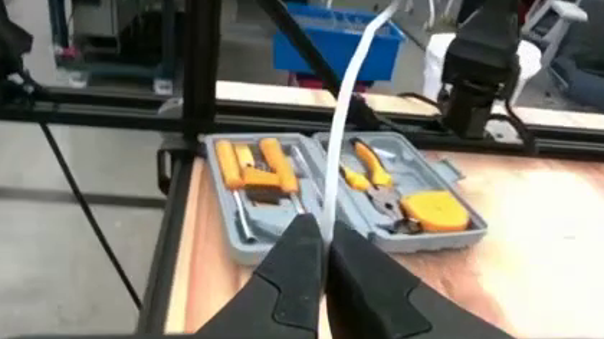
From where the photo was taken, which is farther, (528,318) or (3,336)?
(3,336)

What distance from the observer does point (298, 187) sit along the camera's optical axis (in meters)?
0.473

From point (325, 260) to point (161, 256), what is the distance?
1.074 ft

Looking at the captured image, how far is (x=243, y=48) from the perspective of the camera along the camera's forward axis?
3070 mm

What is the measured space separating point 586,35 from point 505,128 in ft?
6.110

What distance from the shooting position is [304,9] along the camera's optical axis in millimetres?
2152

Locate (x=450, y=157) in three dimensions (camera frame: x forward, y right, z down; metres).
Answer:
(0.619, 0.194, -0.016)

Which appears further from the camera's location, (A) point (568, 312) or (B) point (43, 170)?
(B) point (43, 170)

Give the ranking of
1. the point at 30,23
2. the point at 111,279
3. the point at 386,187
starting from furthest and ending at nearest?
1. the point at 30,23
2. the point at 111,279
3. the point at 386,187

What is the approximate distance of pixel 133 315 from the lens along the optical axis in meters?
1.215

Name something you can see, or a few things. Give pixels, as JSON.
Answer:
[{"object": "open tool case", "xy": [341, 190]}]

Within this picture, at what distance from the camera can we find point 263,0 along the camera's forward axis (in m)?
0.502

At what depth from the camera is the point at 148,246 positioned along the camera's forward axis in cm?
143.6

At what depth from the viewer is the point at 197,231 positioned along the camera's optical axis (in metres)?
0.419

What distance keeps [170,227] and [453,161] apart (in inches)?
14.64

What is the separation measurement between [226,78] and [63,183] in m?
1.172

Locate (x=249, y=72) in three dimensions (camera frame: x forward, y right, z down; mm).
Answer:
(2698, -311, -569)

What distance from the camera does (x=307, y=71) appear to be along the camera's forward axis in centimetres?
199.7
